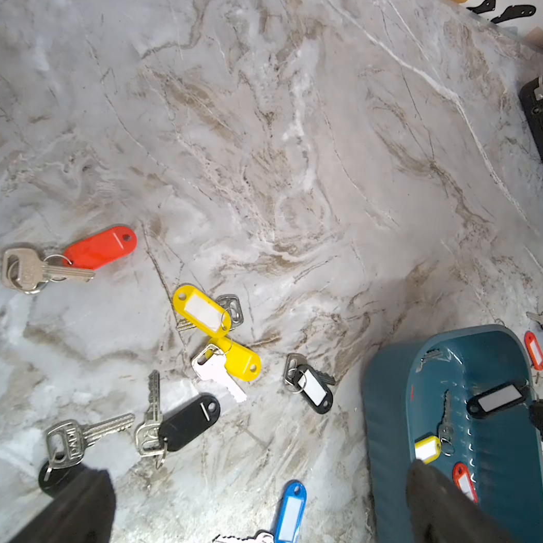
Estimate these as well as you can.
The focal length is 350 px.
(1) which object is closer to the fingertips, the red tag seen at (103, 248) or the teal storage box seen at (475, 358)? just the name please.
Solution: red tag
(2) To withdraw sideways from the blue tag seen at (295, 496), should the gripper move to the left or to the right?
Solution: left
(3) Should the gripper go down or up in the frame to narrow its gap to the blue tag seen at (295, 496)?
Solution: down
(4) If the gripper travels 2.3 inches the way it's pointing, do its fingertips stop short of the point level with the blue tag seen at (295, 496)?
Solution: Yep.
